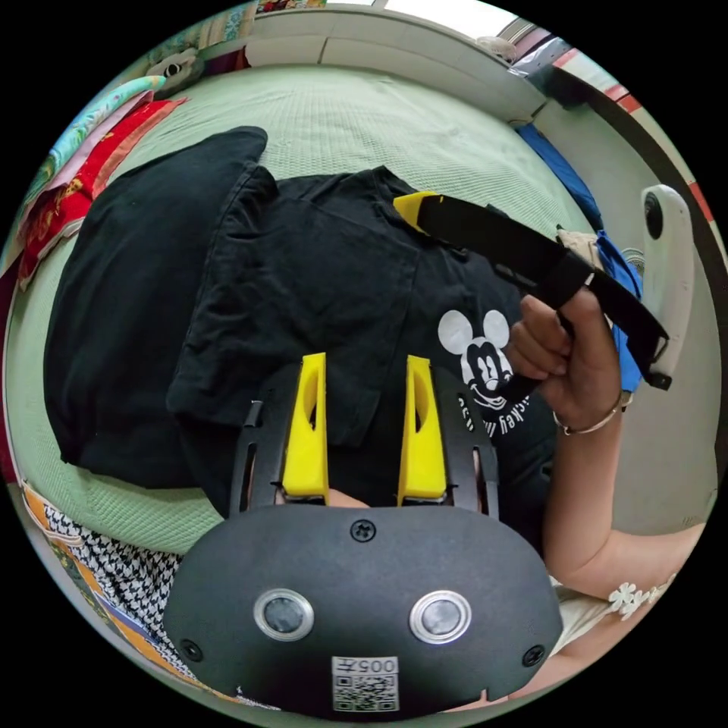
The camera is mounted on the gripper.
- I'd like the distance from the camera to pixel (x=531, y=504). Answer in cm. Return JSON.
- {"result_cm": 29.4}
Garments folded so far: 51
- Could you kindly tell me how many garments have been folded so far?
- 51 garments.
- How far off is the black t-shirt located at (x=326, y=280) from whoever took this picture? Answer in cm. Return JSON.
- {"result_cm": 22.8}
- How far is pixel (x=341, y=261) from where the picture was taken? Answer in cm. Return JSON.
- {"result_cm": 23.5}
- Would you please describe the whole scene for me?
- A black garment with a cartoon mouse print is spread on a pale green bed cover, with yellow-tipped gripper jaws in front of it. On the right, a hand wearing a bracelet holds another black tool with a yellow tip. Colourful fabrics lie around the left side of the bed, and a white object with a dark round part stands at the right.
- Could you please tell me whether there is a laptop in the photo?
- No, there is no laptop to be seen in the photo.
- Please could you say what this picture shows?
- It shows black clothing laid out on a pale green bed, seen from a gripper with yellow jaws while a person holds a similar tool on the right.
